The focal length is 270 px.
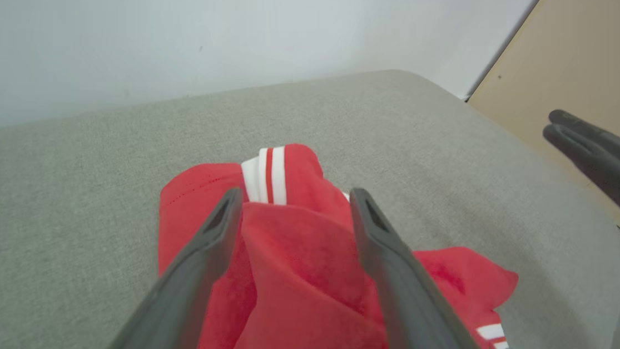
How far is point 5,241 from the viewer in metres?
0.14

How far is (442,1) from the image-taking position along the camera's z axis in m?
0.67

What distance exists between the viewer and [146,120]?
0.26 meters

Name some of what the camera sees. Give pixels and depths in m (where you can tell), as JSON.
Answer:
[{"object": "fabric", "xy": [293, 253]}, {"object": "beige panel", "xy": [576, 58], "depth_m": 0.843}]

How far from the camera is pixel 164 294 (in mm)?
60

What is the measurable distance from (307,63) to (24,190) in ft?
1.63

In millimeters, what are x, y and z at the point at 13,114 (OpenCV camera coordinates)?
(-376, -76, 301)

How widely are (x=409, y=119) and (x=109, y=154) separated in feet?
1.15

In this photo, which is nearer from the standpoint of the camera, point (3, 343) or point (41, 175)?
point (3, 343)

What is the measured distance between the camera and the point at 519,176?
0.35m

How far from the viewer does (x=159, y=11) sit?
13.18 inches

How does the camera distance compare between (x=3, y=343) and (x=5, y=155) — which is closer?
(x=3, y=343)

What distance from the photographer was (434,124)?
39.0 centimetres

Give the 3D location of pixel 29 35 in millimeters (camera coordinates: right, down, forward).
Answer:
(-316, -157, 265)

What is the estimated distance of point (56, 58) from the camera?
29.6cm

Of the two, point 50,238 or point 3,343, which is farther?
point 50,238

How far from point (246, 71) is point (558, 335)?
514 millimetres

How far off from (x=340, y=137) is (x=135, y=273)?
8.86 inches
